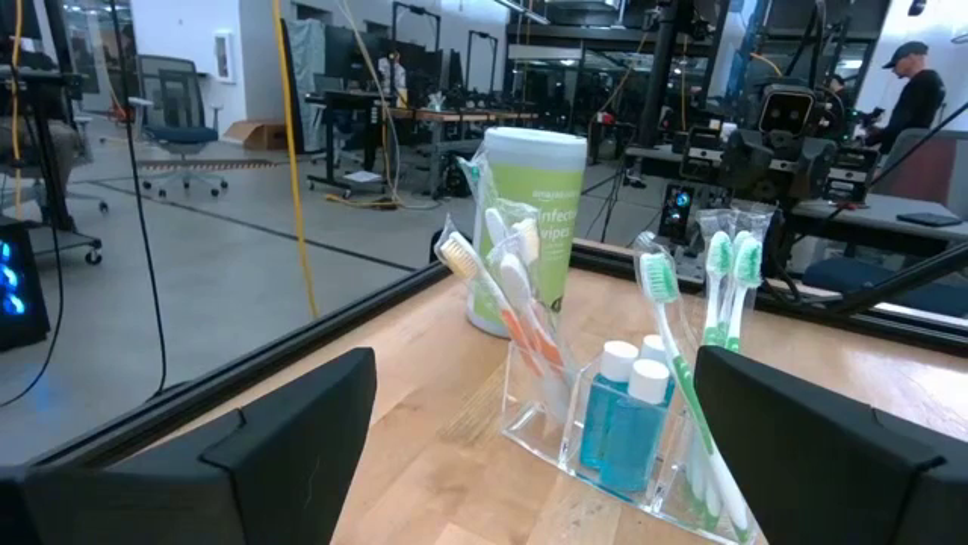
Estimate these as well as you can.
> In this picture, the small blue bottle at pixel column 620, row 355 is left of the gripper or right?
Right
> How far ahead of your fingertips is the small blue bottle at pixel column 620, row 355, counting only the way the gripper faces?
0.188 metres
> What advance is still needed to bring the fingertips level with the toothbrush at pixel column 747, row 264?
0.195 metres
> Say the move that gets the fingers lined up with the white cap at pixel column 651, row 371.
0.090 metres to the right / 0.103 metres down
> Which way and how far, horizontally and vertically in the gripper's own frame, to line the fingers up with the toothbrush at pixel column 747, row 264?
0.152 metres to the right / 0.041 metres down
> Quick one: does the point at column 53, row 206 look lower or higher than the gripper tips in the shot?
Higher
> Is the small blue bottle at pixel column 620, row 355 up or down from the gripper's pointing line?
Down
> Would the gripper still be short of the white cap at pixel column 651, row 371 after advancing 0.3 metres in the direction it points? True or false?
False
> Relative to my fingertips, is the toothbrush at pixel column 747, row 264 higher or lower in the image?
Higher
